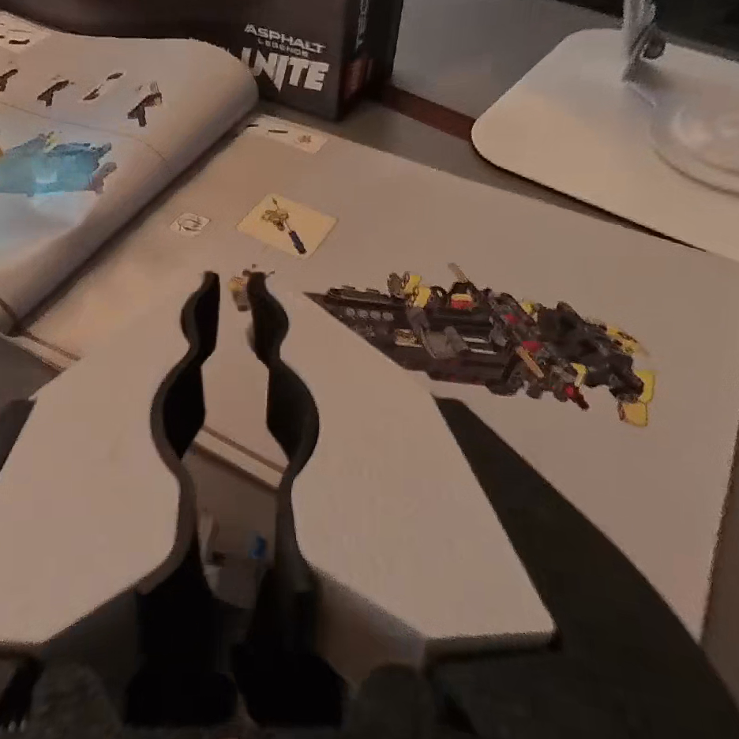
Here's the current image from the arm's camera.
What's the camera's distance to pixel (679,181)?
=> 34.3 centimetres.
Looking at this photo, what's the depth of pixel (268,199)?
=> 30.4 centimetres.
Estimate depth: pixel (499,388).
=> 25.9 centimetres.
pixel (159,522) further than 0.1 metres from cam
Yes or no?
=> No.
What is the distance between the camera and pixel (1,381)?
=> 23.3 centimetres.
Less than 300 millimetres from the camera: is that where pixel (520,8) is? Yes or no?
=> No.
